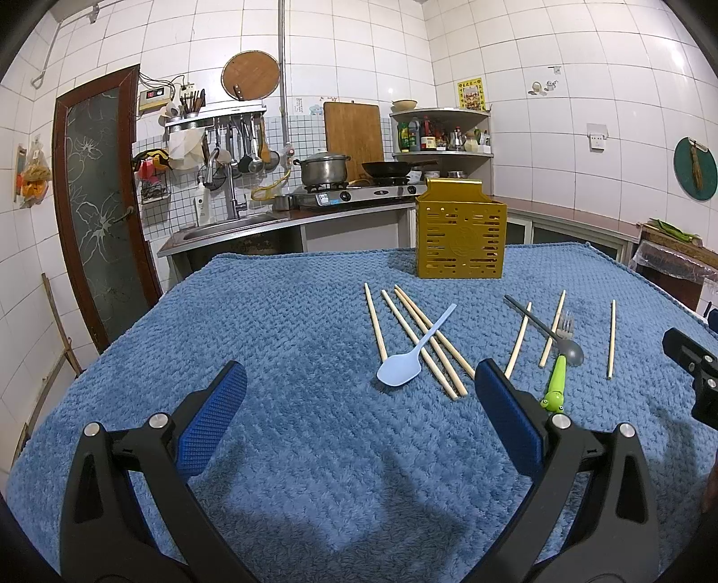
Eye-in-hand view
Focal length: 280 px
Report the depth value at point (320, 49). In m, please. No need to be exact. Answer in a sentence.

I'd estimate 1.33 metres.

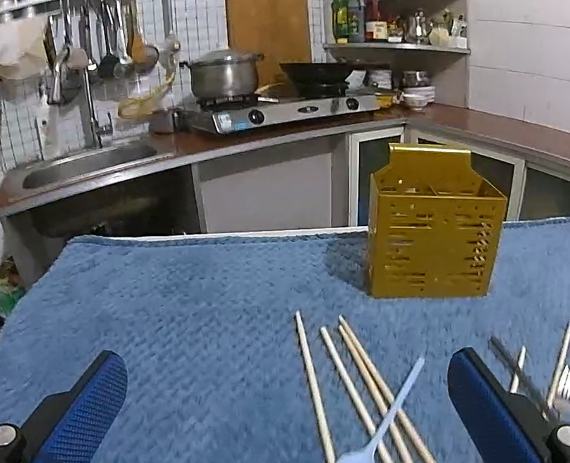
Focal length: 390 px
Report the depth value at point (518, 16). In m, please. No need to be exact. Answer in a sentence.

I'd estimate 1.37 metres.

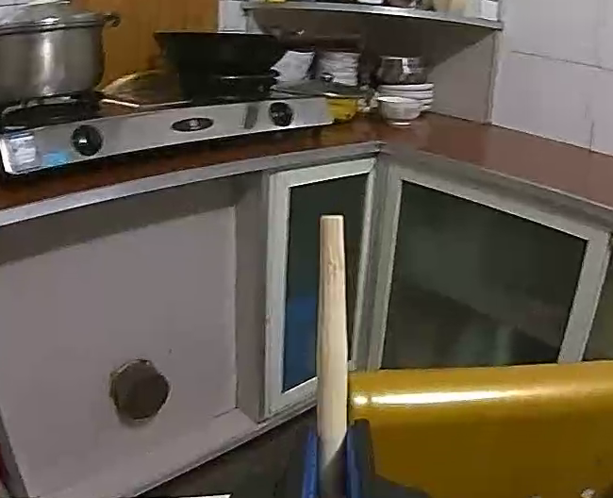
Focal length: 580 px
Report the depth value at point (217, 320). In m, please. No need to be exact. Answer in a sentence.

I'd estimate 1.20 metres.

